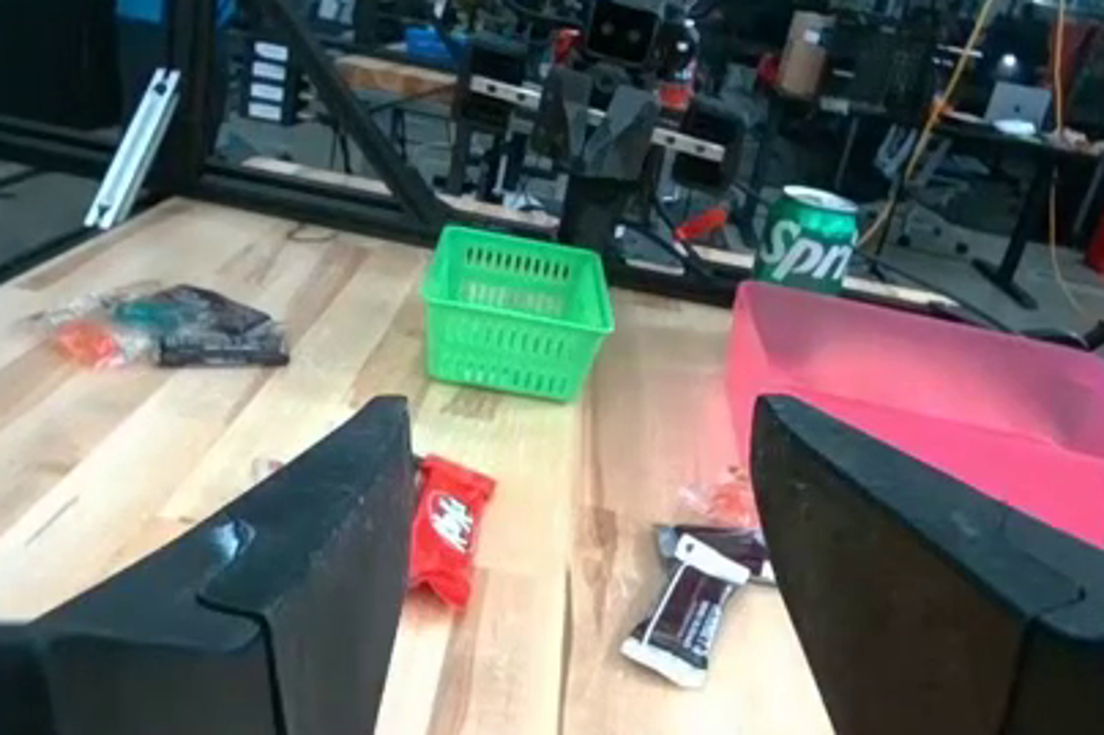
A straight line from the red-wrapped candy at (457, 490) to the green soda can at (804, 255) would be 33.7 cm long.
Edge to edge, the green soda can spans 5.8 cm.
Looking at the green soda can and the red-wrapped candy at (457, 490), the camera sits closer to the red-wrapped candy.
